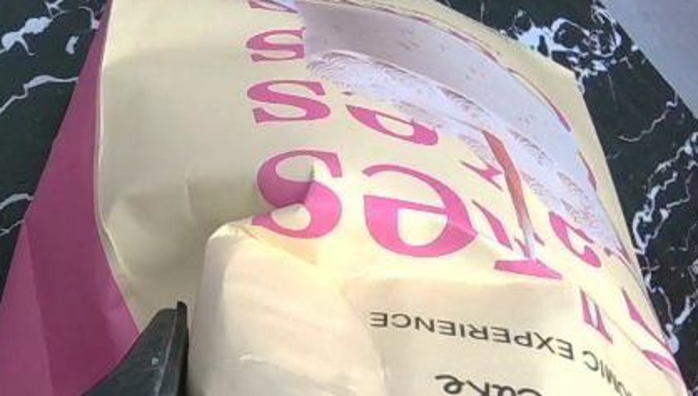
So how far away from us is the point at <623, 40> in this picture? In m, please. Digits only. 0.591
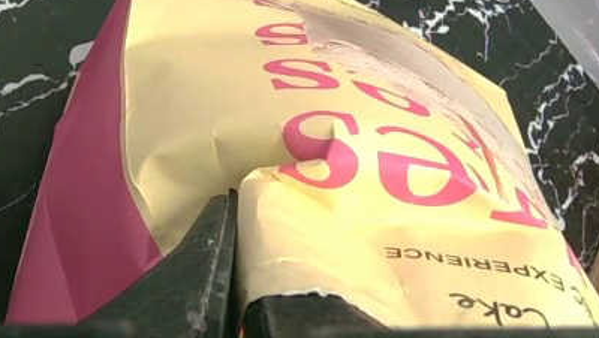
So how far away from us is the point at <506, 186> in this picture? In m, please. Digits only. 0.163
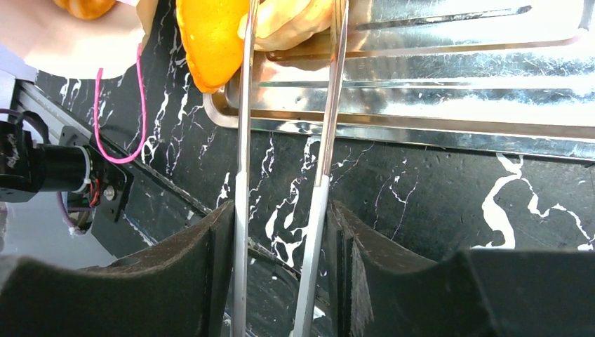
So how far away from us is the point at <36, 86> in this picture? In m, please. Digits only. 0.548
